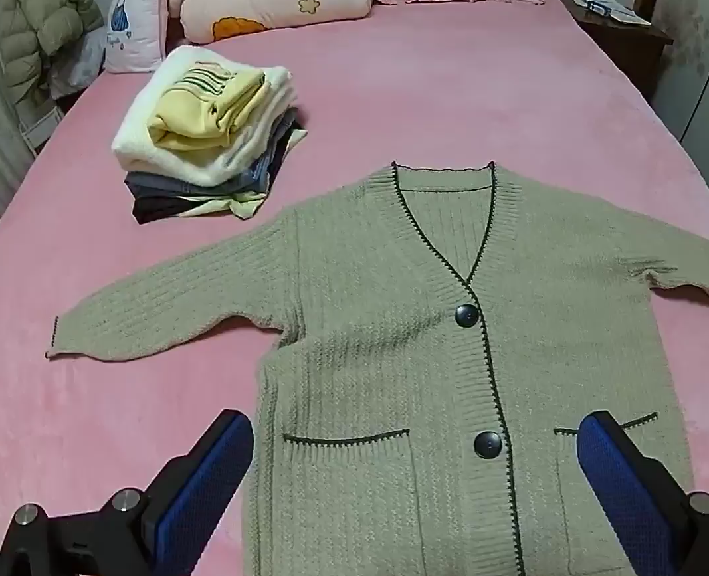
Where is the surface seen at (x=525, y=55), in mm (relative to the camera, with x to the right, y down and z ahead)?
(420, -609, 871)

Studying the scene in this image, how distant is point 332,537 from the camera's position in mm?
344

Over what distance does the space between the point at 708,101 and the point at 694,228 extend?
1.146 meters

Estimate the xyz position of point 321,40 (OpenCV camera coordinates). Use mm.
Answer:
(-113, -694, 1008)

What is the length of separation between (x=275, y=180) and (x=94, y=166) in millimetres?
536

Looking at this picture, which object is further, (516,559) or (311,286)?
(311,286)

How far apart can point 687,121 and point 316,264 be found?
1.707m

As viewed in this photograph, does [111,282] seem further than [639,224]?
Yes

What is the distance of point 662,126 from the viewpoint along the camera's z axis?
2.219 feet

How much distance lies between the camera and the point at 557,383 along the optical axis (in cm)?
40.8

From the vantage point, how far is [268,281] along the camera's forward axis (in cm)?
53.9

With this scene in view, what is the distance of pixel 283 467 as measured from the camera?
389 mm

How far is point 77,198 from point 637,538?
101.4cm

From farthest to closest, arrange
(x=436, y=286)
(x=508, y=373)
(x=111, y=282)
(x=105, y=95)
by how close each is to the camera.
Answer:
(x=105, y=95) > (x=111, y=282) > (x=436, y=286) > (x=508, y=373)

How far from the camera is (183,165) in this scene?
59.6cm

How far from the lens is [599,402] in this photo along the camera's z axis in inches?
15.06

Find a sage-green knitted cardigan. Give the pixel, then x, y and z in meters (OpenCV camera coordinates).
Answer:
(387,383), at (0.034, 0.104, 0.439)

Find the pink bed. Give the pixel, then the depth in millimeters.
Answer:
(480,104), 744 millimeters

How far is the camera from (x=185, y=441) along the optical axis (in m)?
0.429
